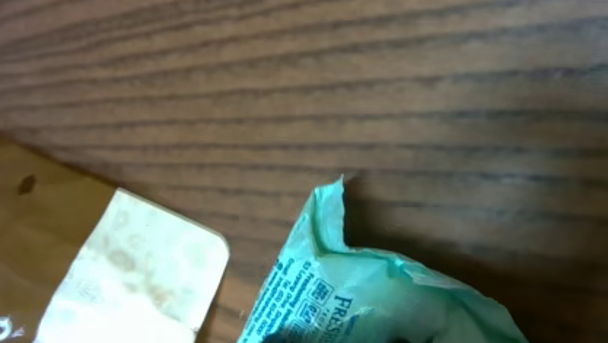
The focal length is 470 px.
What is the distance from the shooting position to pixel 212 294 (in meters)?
0.143

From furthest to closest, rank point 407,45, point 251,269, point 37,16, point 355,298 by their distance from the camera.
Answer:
1. point 37,16
2. point 251,269
3. point 407,45
4. point 355,298

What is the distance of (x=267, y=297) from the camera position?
9.9 centimetres

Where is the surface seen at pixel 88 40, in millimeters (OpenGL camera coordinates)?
(-72, 44, -168)

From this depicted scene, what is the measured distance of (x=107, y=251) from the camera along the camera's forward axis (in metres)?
0.151

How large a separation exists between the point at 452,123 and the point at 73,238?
0.120m

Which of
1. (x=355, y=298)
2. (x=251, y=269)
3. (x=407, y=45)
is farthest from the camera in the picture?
(x=251, y=269)

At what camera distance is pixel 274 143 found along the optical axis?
131 mm

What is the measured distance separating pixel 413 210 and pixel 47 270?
11.5 centimetres

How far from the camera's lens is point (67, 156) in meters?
0.176

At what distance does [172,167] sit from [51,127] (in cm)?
6.0

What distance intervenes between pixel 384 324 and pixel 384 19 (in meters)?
0.071

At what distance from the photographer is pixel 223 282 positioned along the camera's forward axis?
14.2 centimetres

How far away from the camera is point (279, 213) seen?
13.1cm

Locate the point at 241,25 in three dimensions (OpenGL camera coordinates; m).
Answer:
(-0.017, 0.040, -0.135)

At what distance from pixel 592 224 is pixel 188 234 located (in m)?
0.109

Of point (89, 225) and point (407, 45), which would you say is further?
point (89, 225)

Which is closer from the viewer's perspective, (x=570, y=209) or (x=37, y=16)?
(x=570, y=209)

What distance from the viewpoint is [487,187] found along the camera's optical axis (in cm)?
10.2

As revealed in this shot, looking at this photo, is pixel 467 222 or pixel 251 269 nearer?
pixel 467 222

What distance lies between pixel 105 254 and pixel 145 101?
0.161 feet

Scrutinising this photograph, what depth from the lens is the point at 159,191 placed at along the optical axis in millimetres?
153

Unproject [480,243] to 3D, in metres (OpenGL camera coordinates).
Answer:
(0.040, -0.016, -0.103)
